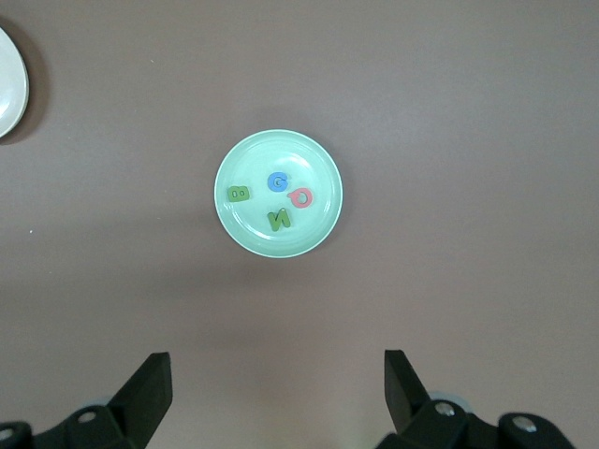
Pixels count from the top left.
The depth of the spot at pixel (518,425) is 9.4 cm.
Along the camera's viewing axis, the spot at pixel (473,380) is 62.8 cm out.
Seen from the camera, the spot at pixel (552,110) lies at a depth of 54.5 cm.
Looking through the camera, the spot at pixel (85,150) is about 58.3 cm away.
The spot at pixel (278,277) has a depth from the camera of 60.8 cm.
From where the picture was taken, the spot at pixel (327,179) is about 56.9 cm away.
